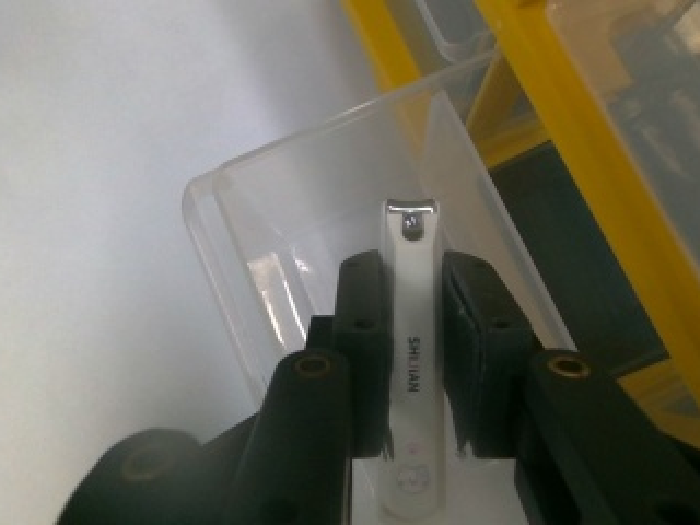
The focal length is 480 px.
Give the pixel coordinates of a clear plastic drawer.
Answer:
[278,219]

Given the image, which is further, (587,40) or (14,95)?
(14,95)

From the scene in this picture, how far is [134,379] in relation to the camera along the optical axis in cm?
22.3

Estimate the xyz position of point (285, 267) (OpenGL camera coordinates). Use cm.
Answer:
(-3.0, -0.3, -22.8)

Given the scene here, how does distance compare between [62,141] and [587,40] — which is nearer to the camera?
[587,40]

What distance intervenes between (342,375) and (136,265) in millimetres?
194

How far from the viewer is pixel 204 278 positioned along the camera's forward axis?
0.23 meters

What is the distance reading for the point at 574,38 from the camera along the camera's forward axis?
0.11m

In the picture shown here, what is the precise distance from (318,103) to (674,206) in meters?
0.18

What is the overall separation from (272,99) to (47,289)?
5.64 inches

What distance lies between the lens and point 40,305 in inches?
9.11

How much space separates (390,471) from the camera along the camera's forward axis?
0.287ft

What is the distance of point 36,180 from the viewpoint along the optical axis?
0.797ft

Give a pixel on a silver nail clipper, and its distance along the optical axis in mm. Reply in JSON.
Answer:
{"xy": [410, 329], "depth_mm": 88}

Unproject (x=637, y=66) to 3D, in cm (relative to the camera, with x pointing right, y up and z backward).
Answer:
(6.5, 4.4, -10.4)

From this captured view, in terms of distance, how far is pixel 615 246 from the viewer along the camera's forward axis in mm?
112

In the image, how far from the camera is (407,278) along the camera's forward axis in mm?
86

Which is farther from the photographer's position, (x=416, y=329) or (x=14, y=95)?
(x=14, y=95)

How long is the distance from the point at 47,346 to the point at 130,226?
0.07 m
